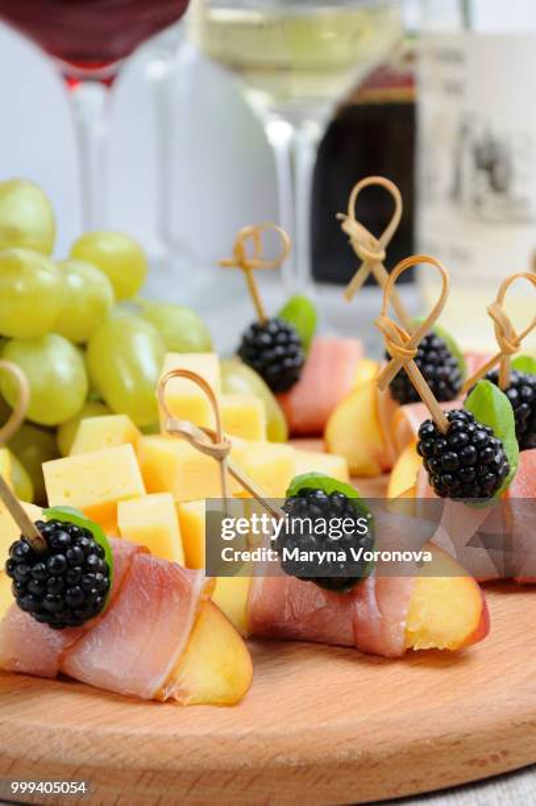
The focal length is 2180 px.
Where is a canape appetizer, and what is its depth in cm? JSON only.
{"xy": [294, 345], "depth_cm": 66.9}
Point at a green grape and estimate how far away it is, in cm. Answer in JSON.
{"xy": [127, 366], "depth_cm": 60.0}
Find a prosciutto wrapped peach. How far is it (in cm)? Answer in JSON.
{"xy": [365, 610], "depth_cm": 51.2}
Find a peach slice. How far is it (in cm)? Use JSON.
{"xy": [427, 611], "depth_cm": 50.9}
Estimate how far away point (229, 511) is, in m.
0.549
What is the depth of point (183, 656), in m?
0.497
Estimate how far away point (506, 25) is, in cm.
84.2
